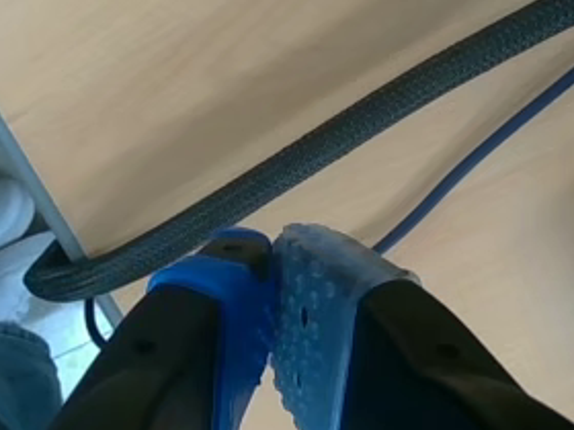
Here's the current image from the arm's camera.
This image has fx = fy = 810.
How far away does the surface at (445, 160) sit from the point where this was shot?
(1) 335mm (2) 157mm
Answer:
1
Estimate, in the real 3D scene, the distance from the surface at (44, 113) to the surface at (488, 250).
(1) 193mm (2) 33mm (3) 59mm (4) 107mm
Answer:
1
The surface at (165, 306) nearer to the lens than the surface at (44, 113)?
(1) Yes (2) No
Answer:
1
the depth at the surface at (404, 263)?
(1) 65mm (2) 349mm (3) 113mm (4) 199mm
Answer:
2
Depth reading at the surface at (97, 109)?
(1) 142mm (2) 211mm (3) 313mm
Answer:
3
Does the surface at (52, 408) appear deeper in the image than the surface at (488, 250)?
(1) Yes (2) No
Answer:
1
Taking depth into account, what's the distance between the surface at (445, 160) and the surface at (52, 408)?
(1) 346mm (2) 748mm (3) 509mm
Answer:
2
